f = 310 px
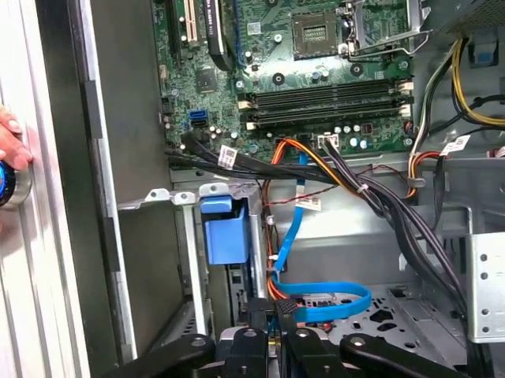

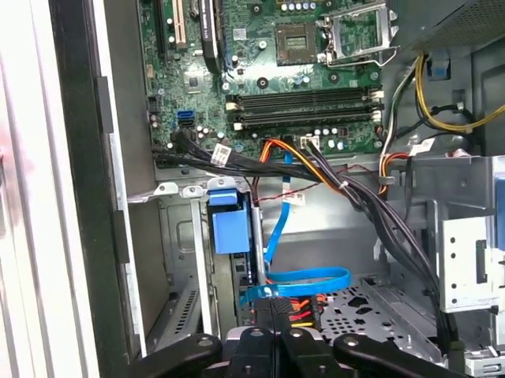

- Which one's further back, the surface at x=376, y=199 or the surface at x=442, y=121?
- the surface at x=442, y=121
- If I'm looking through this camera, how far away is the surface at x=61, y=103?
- 17.0 centimetres
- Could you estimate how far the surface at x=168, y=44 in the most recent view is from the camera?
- 31.8 centimetres
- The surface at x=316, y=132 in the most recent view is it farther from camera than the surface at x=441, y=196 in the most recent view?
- yes
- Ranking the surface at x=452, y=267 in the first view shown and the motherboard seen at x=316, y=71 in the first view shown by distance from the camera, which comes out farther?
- the motherboard seen at x=316, y=71 in the first view shown
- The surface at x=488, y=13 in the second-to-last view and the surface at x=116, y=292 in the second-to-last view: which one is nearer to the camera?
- the surface at x=116, y=292 in the second-to-last view
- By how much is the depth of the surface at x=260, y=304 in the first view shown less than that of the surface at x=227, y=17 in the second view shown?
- 16.6 centimetres
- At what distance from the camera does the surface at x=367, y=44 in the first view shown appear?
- 29.0 centimetres
